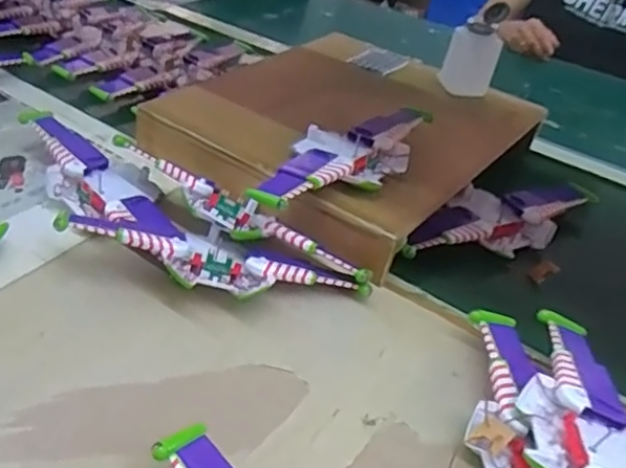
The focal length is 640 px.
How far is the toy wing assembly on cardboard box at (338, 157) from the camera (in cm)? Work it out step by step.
Edge pixels: (247, 194), (431, 117)
Physical size ~ 21.2 cm
Size in the image = sqrt((431 - 247)**2 + (194 - 117)**2) = 199 px
Depth = focal length * physical size / size in the image = 640 * 21.2 / 199 = 68.2 cm
